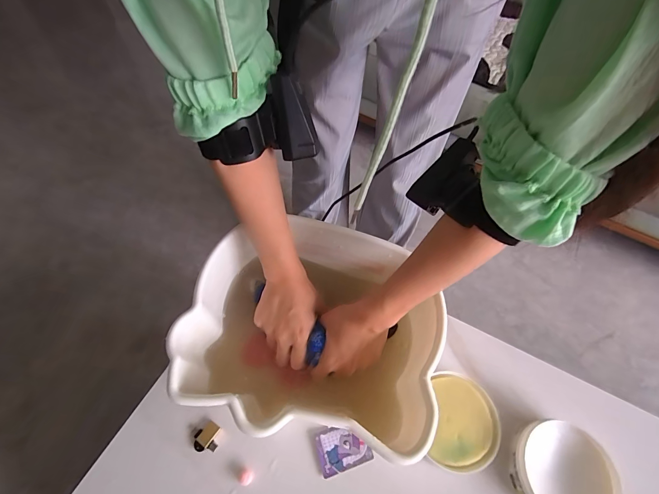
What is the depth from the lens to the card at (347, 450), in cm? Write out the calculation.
Edge pixels: (321, 471), (372, 450)
Actual size across the line of sight ≈ 6.3 cm
Size in pixels = √((372 - 321)² + (471 - 450)²) = 55 px
Focal length ≈ 330 px
Distance from the camera = focal length · actual size / size in pixels = 330 · 6.3 / 55 = 37.8 cm
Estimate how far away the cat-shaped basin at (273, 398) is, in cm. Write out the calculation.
Edge pixels: (165, 339), (445, 339)
Actual size across the line of sight ≈ 32.7 cm
Size in pixels = 445 - 165 = 280 px
Distance from the camera = focal length · actual size / size in pixels = 330 · 32.7 / 280 = 38.5 cm
